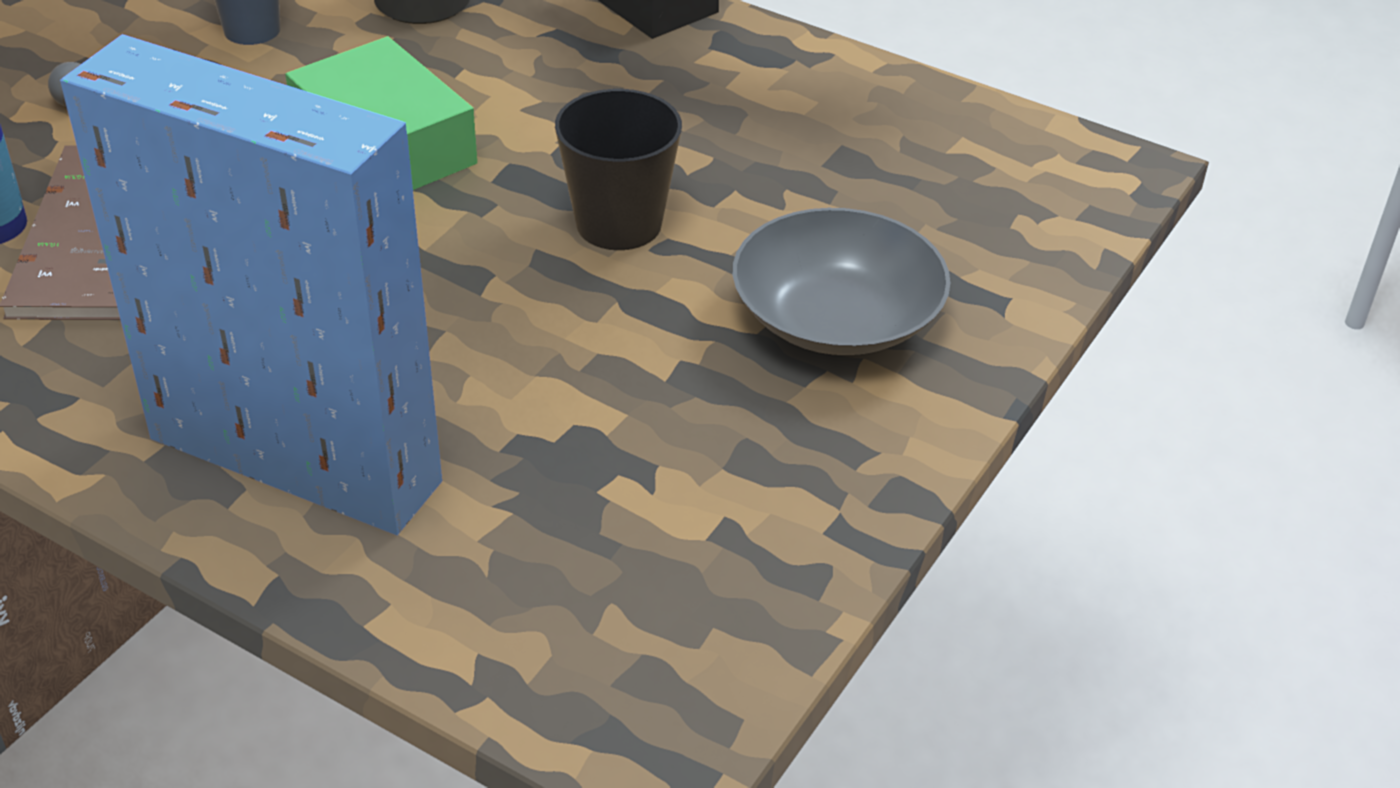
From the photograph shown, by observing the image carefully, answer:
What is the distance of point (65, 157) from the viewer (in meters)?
1.37

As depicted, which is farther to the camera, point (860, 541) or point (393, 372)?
point (860, 541)

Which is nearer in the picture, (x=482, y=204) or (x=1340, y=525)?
(x=482, y=204)

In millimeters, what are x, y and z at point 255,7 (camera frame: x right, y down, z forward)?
(-364, -317, 1486)

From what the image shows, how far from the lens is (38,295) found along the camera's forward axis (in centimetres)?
124.9

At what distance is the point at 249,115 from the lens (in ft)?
3.15

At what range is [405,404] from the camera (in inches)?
41.85

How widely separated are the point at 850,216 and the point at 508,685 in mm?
455

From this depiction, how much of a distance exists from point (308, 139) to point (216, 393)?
0.22 meters

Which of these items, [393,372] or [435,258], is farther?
[435,258]

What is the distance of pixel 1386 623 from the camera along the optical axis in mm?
2216

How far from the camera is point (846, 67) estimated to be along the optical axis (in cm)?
150.9

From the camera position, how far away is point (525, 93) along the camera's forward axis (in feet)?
4.82

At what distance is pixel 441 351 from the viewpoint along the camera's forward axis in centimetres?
123.5

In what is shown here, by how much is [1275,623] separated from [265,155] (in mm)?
1622

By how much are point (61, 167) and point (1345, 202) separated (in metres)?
2.12

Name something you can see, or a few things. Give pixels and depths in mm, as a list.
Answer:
- box (264, 276): 1008 mm
- bowl (841, 280): 1296 mm

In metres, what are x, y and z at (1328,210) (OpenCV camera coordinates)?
(0.983, -0.287, 2.835)
